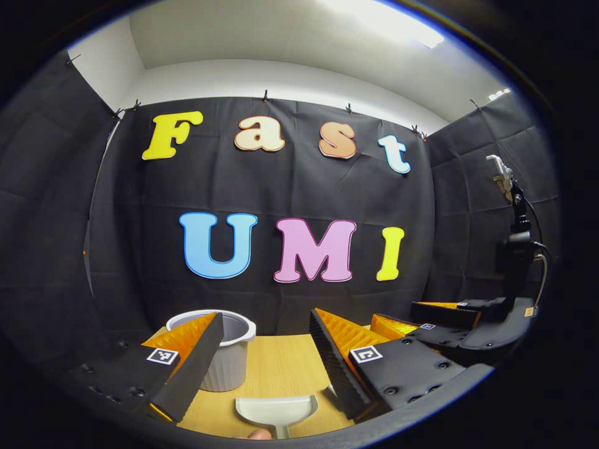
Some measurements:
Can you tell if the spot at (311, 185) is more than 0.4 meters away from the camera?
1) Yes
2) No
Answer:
1
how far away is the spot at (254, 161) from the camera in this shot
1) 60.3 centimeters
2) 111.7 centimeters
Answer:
1
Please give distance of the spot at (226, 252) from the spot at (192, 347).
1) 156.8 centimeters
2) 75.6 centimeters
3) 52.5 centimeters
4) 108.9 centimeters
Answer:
3
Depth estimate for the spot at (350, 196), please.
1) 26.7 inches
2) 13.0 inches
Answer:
1
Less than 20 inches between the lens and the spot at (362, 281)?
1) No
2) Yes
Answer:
1
